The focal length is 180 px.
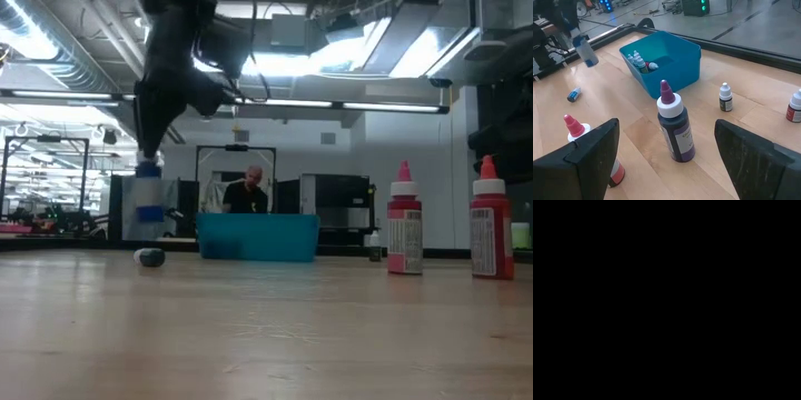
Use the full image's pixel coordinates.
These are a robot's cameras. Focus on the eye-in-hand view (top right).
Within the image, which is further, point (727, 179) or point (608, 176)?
point (727, 179)

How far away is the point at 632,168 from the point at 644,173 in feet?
0.07

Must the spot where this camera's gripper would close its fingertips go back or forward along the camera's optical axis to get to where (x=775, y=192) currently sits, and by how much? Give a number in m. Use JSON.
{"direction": "back", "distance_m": 0.046}

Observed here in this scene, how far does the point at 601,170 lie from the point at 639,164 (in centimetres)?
19.0

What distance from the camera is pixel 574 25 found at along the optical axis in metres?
0.39

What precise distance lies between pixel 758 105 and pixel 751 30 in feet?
7.77

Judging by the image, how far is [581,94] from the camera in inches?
17.66

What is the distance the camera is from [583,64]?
61.1cm

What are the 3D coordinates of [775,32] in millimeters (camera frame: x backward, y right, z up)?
(-2140, 1229, 778)

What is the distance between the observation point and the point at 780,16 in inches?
95.36

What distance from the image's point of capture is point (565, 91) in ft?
1.59

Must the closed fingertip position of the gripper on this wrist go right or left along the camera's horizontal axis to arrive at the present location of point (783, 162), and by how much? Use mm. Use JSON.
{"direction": "right", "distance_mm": 36}

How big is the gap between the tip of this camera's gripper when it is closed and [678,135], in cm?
10.0

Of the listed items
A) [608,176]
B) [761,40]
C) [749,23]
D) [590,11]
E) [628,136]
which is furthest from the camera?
[590,11]

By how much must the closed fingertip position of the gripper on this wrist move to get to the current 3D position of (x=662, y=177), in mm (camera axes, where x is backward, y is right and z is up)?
(-120, -8, -81)

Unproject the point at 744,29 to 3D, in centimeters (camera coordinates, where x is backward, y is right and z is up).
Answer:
(-239.0, 98.7, 91.4)

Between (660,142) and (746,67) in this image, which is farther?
(746,67)

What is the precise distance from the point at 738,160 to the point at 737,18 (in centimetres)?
307.5

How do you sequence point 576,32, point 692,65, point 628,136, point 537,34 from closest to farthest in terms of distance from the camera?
point 628,136 → point 692,65 → point 576,32 → point 537,34

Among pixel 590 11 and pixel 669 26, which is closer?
pixel 669 26

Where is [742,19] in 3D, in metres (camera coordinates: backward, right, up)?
(-2.639, 1.068, 1.146)

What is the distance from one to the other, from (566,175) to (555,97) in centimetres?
50.3

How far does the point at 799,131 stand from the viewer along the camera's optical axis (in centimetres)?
23.9

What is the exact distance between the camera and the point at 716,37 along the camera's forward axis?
2409mm

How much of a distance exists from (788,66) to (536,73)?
0.72 metres

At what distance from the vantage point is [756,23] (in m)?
2.42

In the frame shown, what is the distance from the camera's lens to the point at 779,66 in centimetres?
34.3
